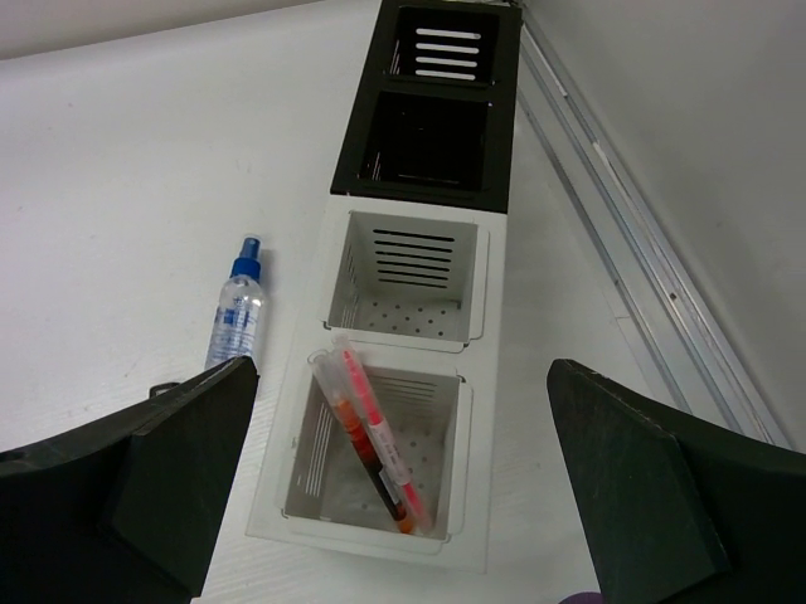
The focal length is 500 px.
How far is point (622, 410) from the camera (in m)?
0.097
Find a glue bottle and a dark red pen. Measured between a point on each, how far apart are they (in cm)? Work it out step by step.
Glue bottle: at (237, 315), depth ≈ 37.7 cm
Dark red pen: at (365, 451), depth ≈ 26.7 cm
Gap across the image ≈ 12.6 cm
Depth gap = 37.7 - 26.7 = 11.0 cm
Distance = √(gap across the image² + depth gap²) = √(12.6² + 11.0²) = 16.7 cm
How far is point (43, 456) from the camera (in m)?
0.076
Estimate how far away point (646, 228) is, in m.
0.456
